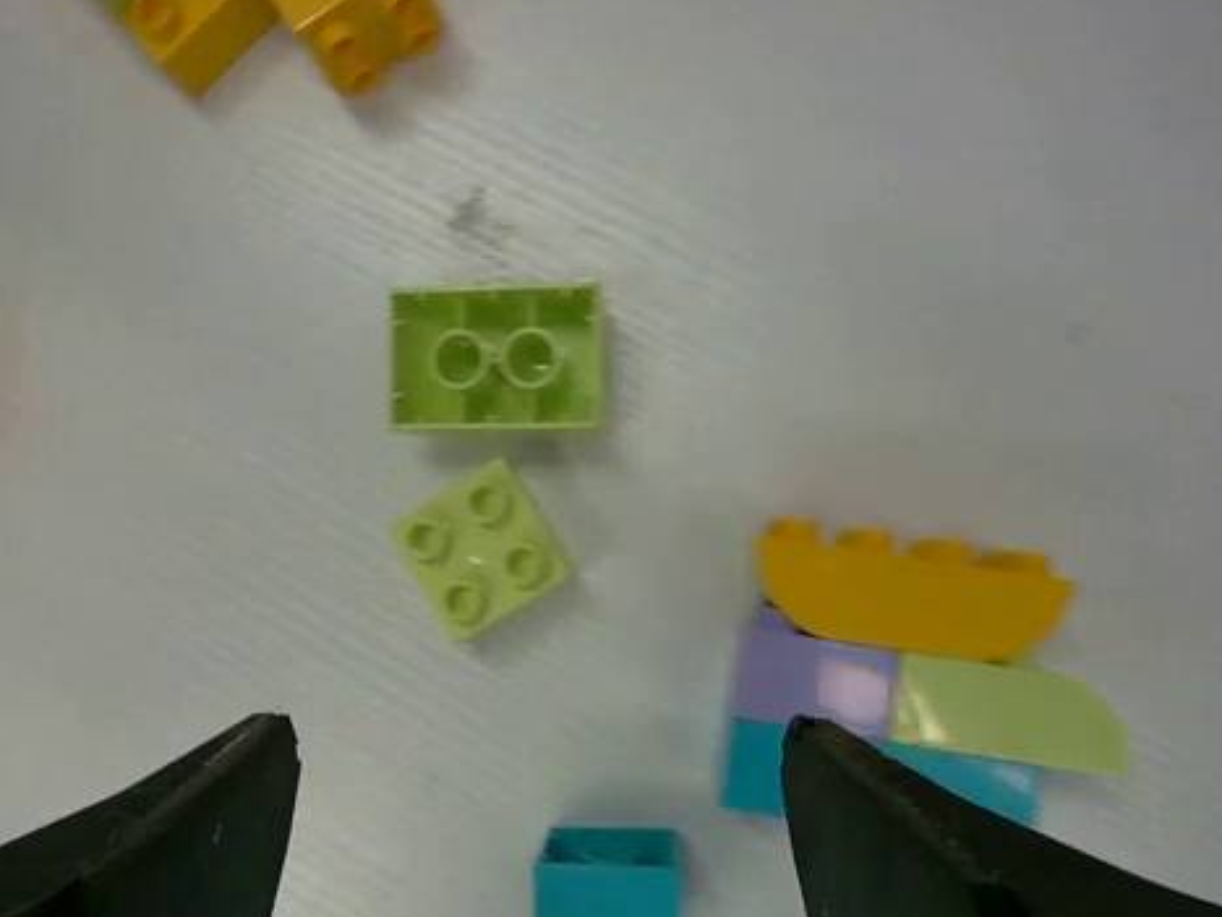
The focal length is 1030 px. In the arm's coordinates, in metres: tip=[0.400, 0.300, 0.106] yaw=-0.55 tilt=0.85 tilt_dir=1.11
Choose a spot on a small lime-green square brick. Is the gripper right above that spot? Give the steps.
Small lime-green square brick: pixel (481, 552)
Going straight down, the gripper lands at: (584, 676)
Error right in the image ≈ -0.021 m
Error up in the image ≈ 0.030 m
Image right, in the arm's axes = (cos(yaw), sin(yaw)) = (cos(-0.55), sin(-0.55)) = (0.853, -0.523)
Image up, in the arm's axes = (-sin(yaw), cos(yaw)) = (0.523, 0.853)
Move = error right × image right + error up × image up = -0.021 × (0.853, -0.523) + 0.030 × (0.523, 0.853) = (-0.002, 0.037) m
Target = tip + move = (0.400, 0.300) + (-0.002, 0.037) = (0.398, 0.337) m
Length of the move = √((-0.002)² + 0.037²) = 0.037 m
Lined up (within 0.02 m)? 0.037 ≥ 0.02, so no
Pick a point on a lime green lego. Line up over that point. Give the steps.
Lime green lego: pixel (486, 356)
Going straight down, the gripper lands at: (584, 676)
Error right in the image ≈ -0.018 m
Error up in the image ≈ 0.071 m
Image right, in the arm's axes = (cos(yaw), sin(yaw)) = (cos(-0.55), sin(-0.55)) = (0.853, -0.523)
Image up, in the arm's axes = (-sin(yaw), cos(yaw)) = (0.523, 0.853)
Move = error right × image right + error up × image up = -0.018 × (0.853, -0.523) + 0.071 × (0.523, 0.853) = (0.022, 0.070) m
Target = tip + move = (0.400, 0.300) + (0.022, 0.070) = (0.422, 0.370) m
Length of the move = √(0.022² + 0.070²) = 0.073 m
Lined up before moving (within 0.02 m)? 0.073 ≥ 0.02, so no
